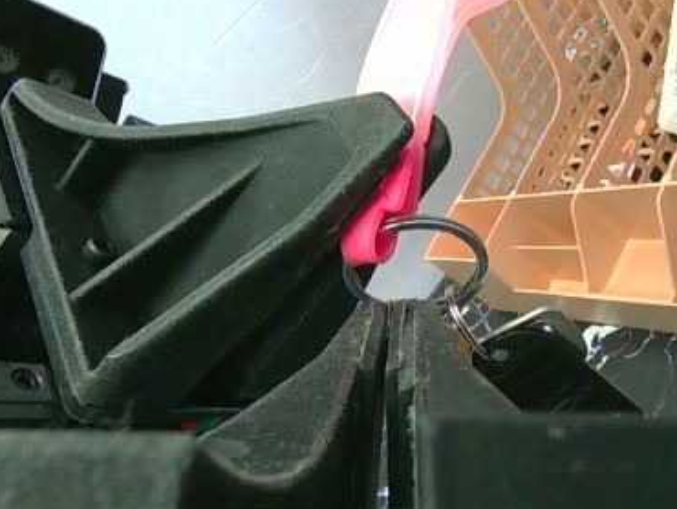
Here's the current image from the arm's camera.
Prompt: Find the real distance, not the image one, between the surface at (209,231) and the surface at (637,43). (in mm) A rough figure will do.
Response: ~481 mm

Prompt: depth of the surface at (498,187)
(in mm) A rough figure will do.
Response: ~663 mm

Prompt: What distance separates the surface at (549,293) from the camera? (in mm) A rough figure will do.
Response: ~548 mm

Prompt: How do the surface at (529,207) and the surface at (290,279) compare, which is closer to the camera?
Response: the surface at (290,279)

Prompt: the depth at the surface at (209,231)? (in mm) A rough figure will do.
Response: ~156 mm

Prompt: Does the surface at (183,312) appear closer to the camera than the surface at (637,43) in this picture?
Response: yep

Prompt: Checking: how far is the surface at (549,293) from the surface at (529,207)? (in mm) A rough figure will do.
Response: ~70 mm

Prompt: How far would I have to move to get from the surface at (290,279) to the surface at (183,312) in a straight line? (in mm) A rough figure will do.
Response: ~21 mm

